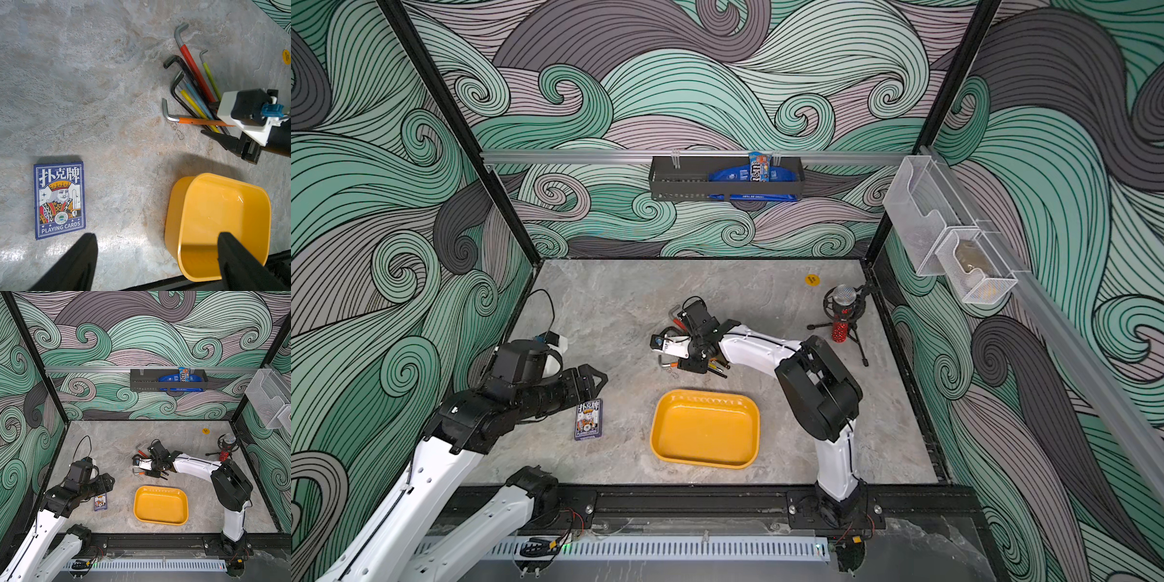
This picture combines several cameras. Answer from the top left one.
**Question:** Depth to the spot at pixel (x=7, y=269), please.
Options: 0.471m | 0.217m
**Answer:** 0.217m

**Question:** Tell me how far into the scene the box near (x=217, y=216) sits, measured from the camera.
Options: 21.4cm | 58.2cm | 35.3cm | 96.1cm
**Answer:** 35.3cm

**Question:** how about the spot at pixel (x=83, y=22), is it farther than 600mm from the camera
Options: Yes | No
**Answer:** No

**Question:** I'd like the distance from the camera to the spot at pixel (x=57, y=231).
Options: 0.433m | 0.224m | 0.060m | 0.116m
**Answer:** 0.224m

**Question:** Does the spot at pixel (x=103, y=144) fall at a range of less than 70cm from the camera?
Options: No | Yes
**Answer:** Yes

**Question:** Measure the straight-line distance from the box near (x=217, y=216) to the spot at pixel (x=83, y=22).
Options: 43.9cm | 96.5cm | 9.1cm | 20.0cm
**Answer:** 43.9cm

